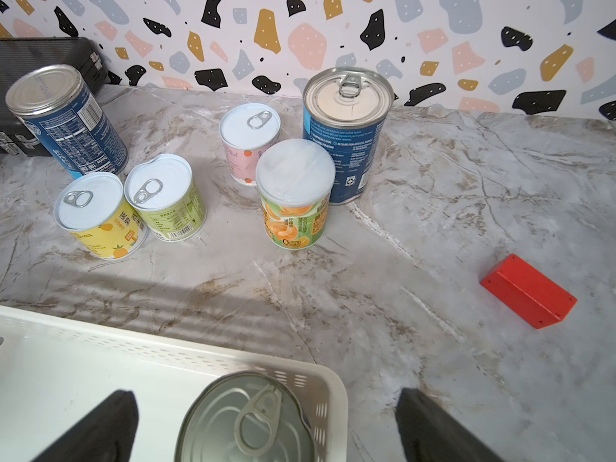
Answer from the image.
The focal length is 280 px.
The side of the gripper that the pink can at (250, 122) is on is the left.
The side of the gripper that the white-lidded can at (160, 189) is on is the left.
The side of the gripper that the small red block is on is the right.
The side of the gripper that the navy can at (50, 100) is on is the left.
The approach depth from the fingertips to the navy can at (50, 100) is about 27.9 centimetres.
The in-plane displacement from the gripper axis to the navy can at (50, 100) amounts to 24.6 centimetres left and 8.5 centimetres up.
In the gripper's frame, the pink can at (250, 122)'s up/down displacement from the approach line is 6.2 centimetres up.
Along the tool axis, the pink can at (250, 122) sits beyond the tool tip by 30.3 centimetres.
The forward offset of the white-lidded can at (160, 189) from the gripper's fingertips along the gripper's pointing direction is 22.9 centimetres.
